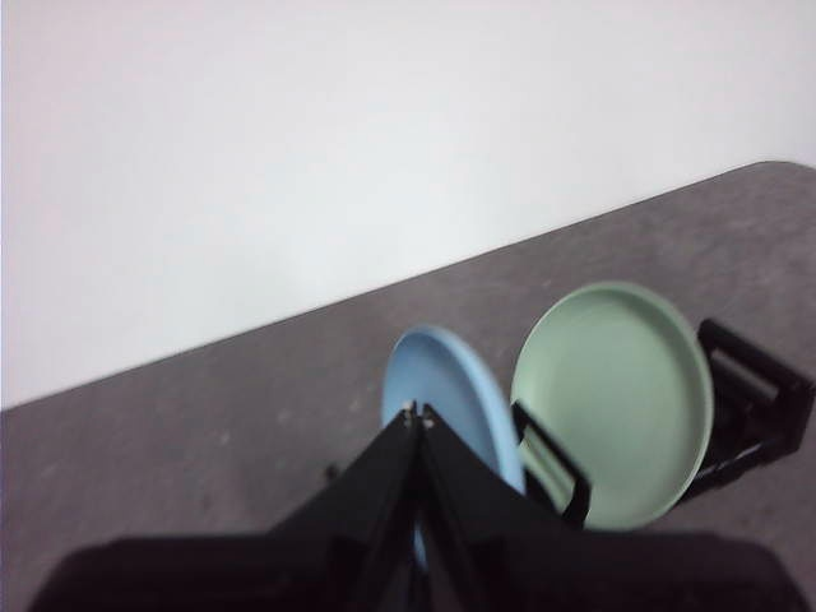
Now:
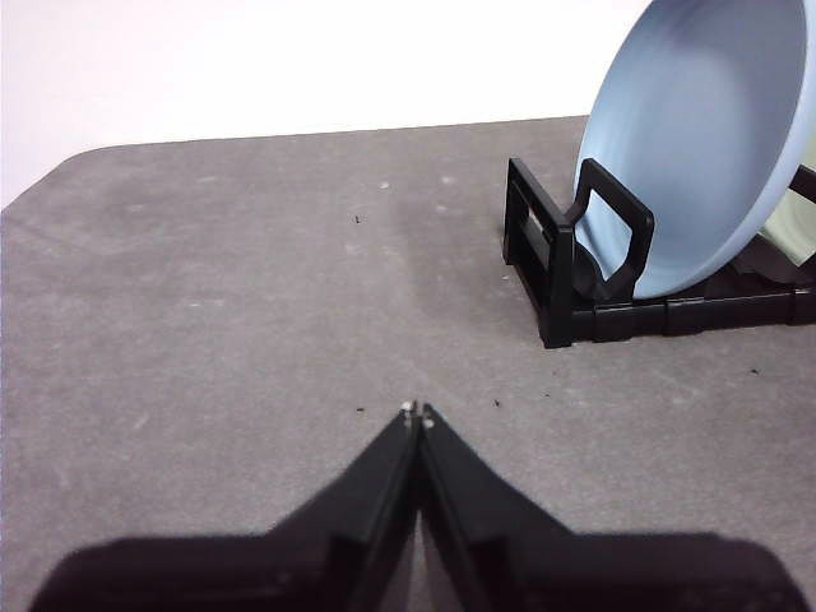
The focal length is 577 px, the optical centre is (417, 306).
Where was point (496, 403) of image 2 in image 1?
out of view
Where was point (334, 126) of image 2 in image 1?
[165, 350]
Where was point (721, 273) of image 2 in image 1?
hidden
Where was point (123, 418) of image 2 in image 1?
out of view
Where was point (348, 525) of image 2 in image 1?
on the gripper
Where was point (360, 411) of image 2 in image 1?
out of view
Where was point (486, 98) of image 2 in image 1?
[304, 291]
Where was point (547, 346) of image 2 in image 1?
out of view
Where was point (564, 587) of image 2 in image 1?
on the gripper
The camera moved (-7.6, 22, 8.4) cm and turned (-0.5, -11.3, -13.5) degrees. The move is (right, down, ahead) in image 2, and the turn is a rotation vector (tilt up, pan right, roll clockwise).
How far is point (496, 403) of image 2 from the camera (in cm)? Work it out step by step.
In image 1: out of view, so can't triangulate
Depth by eye ≈ 30.9 cm
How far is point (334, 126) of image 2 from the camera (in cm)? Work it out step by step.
In image 1: (165, 350)
Lens distortion: small
Corrected for the turn = (165, 350) rotated by (0.5, 11.3, 13.5) degrees = (288, 299)
Parallax in y = 299 - 126 = 173 px
Pixels from centre = 299 - 306 = -7 px
Depth = (focal length * move down - pixels from centre * move ahead) / parallax = (577 * 22 - (-7) * 8.4) / 173 = (12694 - (-58.8)) / 173 = 12752.8 / 173 = 73.7 cm
